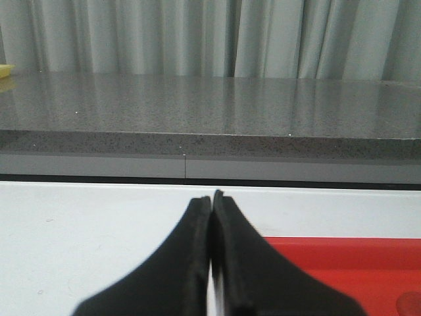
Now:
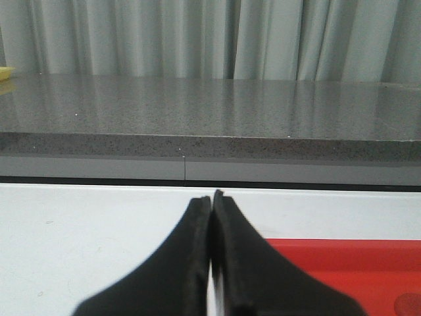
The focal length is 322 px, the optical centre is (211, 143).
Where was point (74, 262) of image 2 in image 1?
[74, 260]
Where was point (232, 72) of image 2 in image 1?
[233, 70]
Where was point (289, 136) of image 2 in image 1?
[290, 134]
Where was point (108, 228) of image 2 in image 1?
[108, 226]
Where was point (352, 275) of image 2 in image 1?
[353, 273]
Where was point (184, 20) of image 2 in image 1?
[184, 18]
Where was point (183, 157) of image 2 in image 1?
[184, 155]
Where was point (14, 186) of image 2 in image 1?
[14, 184]
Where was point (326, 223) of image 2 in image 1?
[327, 221]
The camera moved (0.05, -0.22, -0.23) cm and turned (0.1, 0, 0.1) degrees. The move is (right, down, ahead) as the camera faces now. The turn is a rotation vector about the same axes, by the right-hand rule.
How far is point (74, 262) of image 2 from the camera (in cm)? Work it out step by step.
In image 1: (74, 260)
Lens distortion: small
Without the rotation = (74, 260) rotated by (-0.1, 0, -0.1) degrees = (74, 261)
Parallax in y = 261 - 262 = -1 px, too small to triangulate
Estimated depth ≈ 39.8 cm
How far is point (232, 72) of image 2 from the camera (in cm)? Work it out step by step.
In image 1: (233, 70)
Lens distortion: small
Without the rotation = (233, 70) rotated by (-0.1, 0, -0.1) degrees = (233, 71)
Parallax in x = 233 - 232 = 1 px, too small to triangulate
Estimated depth ≈ 116.7 cm
